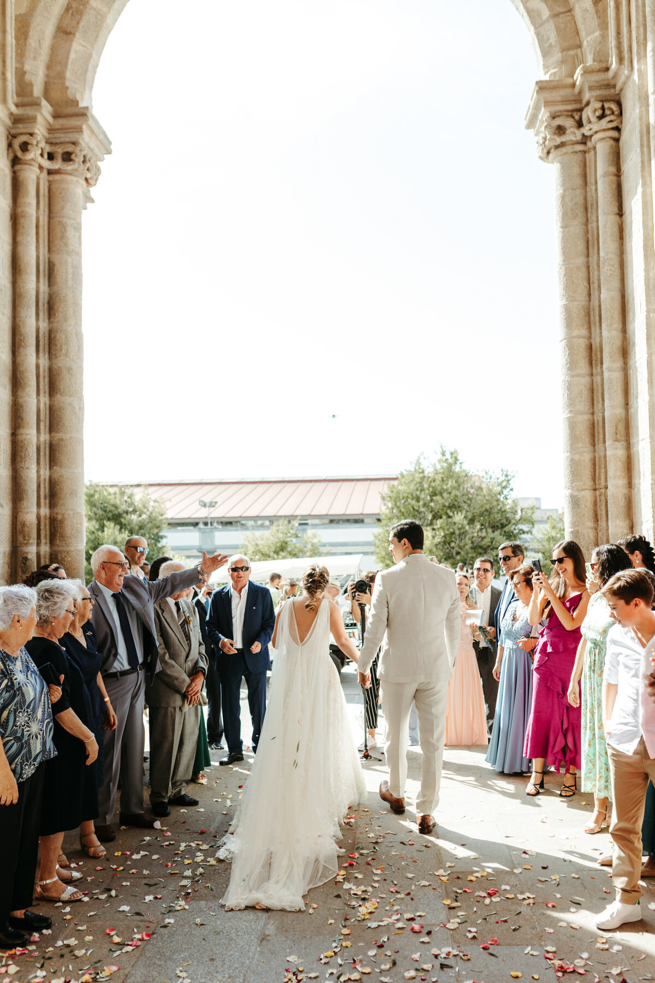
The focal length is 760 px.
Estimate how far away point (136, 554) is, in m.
6.473
